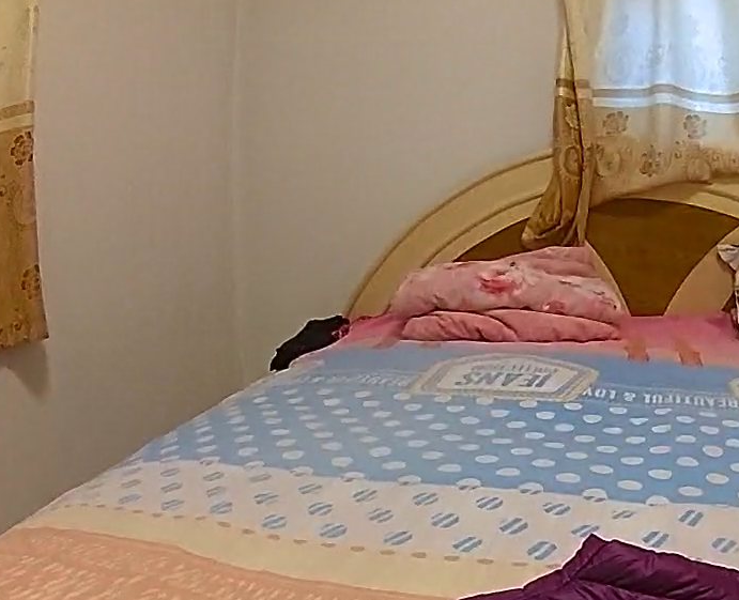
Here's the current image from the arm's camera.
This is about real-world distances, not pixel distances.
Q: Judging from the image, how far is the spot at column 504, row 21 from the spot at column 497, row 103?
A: 0.28 metres.
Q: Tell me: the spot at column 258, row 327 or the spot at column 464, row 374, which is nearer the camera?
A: The spot at column 464, row 374.
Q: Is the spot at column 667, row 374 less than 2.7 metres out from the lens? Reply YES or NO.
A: YES.
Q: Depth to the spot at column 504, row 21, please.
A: 1.98 metres.
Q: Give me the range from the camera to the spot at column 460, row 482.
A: 0.75 metres.
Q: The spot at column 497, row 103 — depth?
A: 2.02 metres.
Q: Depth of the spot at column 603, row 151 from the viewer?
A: 1.85 metres.
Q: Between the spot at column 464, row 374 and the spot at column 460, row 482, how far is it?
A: 0.52 metres.
